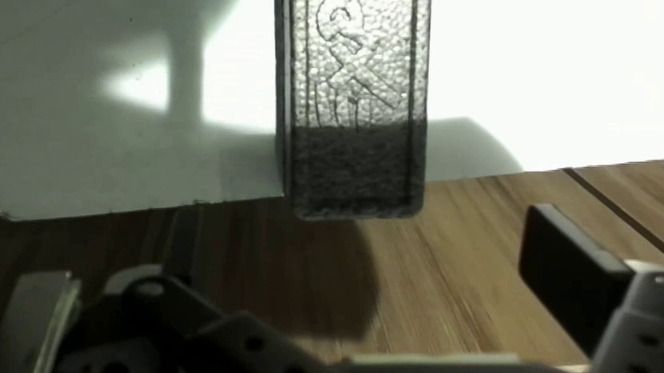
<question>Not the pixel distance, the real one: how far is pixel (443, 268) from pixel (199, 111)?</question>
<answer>about 31.4 cm</answer>
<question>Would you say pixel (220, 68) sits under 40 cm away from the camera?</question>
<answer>yes</answer>
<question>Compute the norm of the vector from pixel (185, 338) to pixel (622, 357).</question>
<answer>about 6.7 cm</answer>
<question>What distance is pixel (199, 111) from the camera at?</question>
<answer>about 23.3 cm</answer>
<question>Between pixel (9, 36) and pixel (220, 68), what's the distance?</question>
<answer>about 8.4 cm</answer>
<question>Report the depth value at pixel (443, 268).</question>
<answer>about 49.5 cm</answer>
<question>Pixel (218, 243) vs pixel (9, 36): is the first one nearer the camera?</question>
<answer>no</answer>
